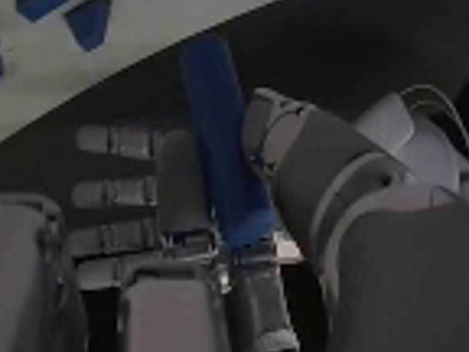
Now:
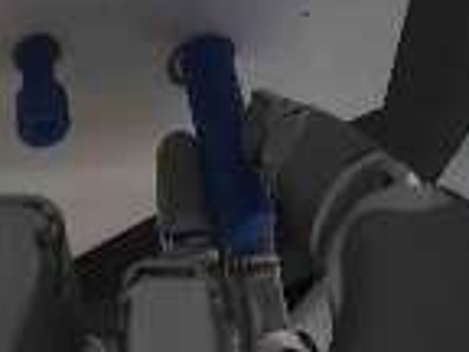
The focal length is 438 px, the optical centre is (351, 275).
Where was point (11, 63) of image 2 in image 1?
out of view
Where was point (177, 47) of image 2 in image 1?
out of view
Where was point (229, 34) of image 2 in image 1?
out of view
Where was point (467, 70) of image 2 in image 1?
out of view
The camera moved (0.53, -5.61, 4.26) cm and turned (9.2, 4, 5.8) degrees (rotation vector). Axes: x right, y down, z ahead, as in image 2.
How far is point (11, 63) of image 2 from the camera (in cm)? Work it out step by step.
Match in image 1: out of view, so can't triangulate
Estimated depth ≈ 8.9 cm
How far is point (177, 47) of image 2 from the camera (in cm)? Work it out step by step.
Match in image 1: out of view, so can't triangulate
Estimated depth ≈ 12.0 cm
